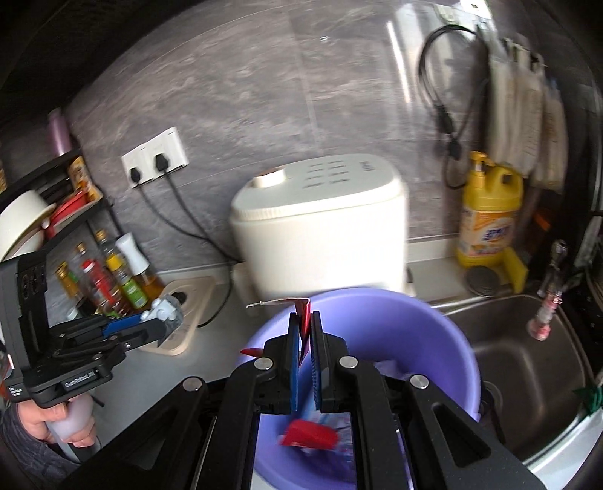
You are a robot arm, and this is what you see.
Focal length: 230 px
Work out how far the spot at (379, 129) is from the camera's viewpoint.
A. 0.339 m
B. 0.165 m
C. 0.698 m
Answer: A
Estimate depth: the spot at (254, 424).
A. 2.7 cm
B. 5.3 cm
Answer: B
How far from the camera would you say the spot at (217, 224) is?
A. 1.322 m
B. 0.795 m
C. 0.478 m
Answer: C
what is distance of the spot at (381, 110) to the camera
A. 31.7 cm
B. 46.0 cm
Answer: A
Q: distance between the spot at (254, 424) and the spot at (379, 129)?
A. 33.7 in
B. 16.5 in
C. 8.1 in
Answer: B
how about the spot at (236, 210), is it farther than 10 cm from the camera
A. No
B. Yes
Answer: B
